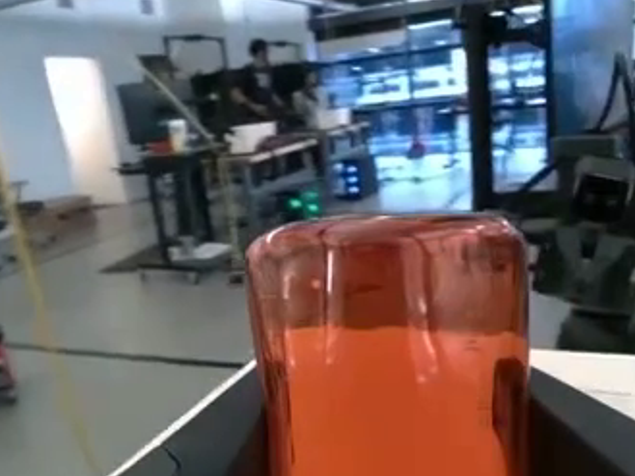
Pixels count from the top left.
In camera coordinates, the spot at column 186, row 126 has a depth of 3.99 m.
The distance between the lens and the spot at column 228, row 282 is 4.09 m.
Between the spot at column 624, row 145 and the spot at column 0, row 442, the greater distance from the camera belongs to the spot at column 0, row 442.
